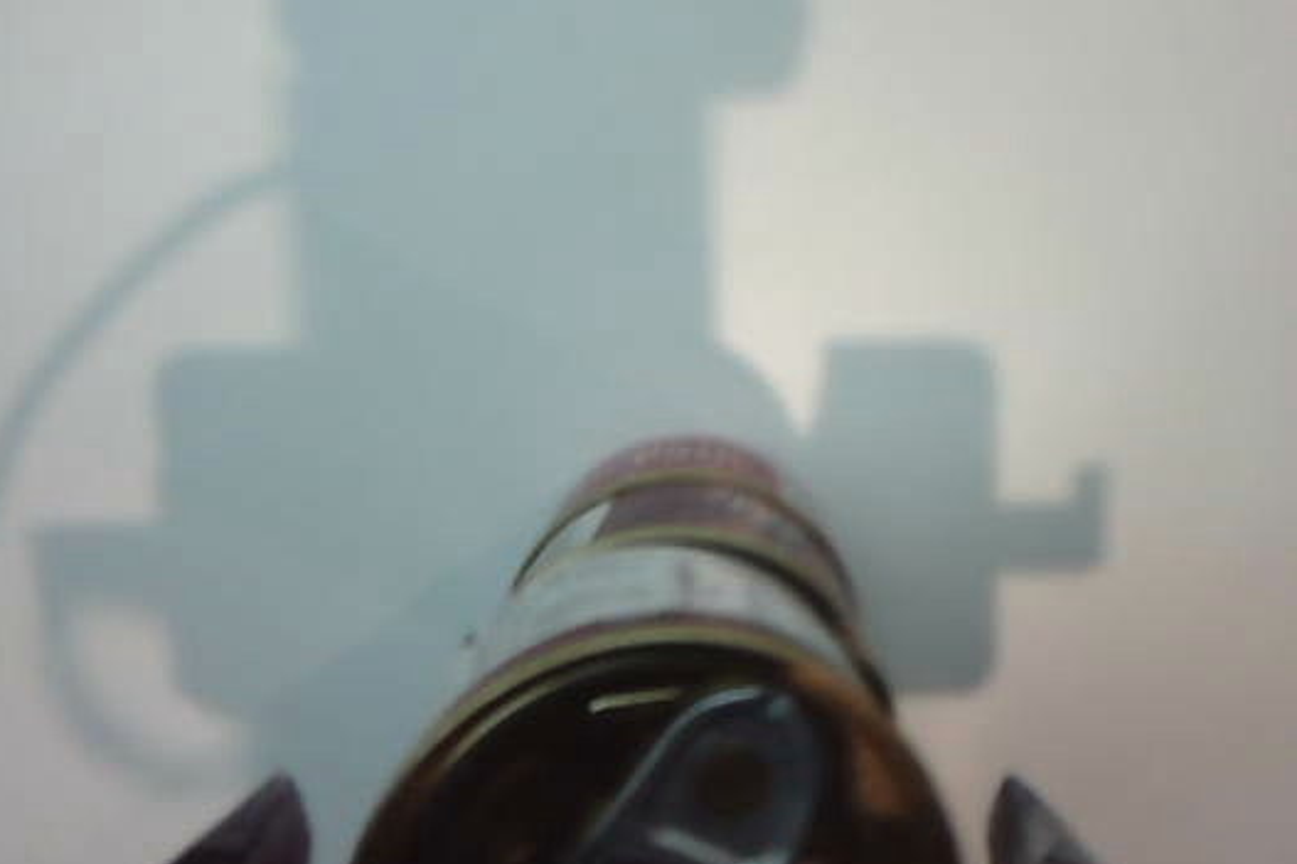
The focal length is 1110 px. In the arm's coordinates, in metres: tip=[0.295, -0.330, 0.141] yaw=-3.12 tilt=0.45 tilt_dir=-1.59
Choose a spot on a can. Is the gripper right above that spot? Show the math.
Can: at (670, 769)
Going straight down, the gripper lands at: (645, 819)
Gap right in the picture ~ 0.003 m
Gap up in the picture ~ 0.006 m
Picture right, in the arm's axes = (cos(yaw), sin(yaw)) = (cos(-3.12), sin(-3.12)) = (-1.000, -0.022)
Picture up, in the arm's axes = (-sin(yaw), cos(yaw)) = (0.022, -1.000)
Move = gap right * picture right + gap up * picture up = 0.003 * (-1.000, -0.022) + 0.006 * (0.022, -1.000) = (-0.003, -0.006) m
New position = tip + move = (0.295, -0.330) + (-0.003, -0.006) = (0.292, -0.336) m
Length of the move = sqrt((-0.003)**2 + (-0.006)**2) = 0.007 m
Lined up (within 0.02 m)? 0.007 < 0.02, so yes
